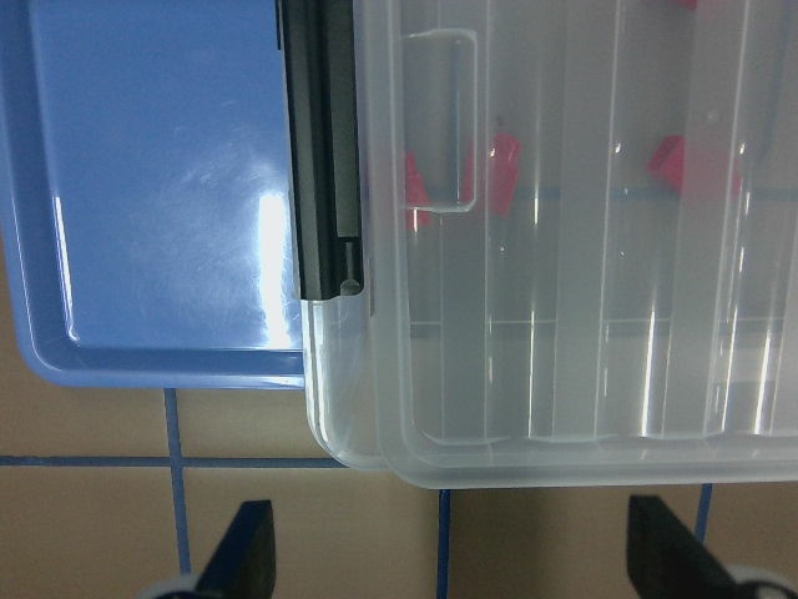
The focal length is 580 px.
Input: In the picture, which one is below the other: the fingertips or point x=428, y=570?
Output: Point x=428, y=570.
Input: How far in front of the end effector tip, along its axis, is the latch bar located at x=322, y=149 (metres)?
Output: 0.129m.
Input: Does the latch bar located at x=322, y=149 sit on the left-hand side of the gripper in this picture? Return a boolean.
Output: True
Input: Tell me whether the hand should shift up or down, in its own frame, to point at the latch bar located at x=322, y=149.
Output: Up.
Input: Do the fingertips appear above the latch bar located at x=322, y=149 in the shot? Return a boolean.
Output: False.
